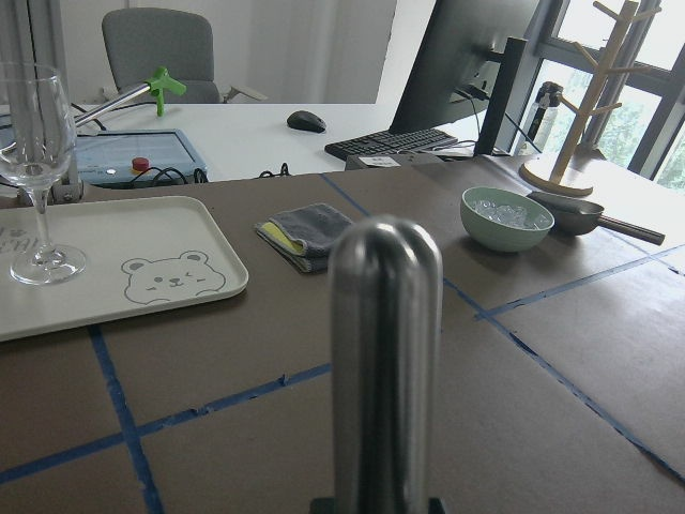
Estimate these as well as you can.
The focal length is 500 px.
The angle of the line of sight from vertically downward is 59 deg.
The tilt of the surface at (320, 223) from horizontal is 2 deg.
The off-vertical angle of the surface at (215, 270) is 89 deg.
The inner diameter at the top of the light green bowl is 5.0 inches.
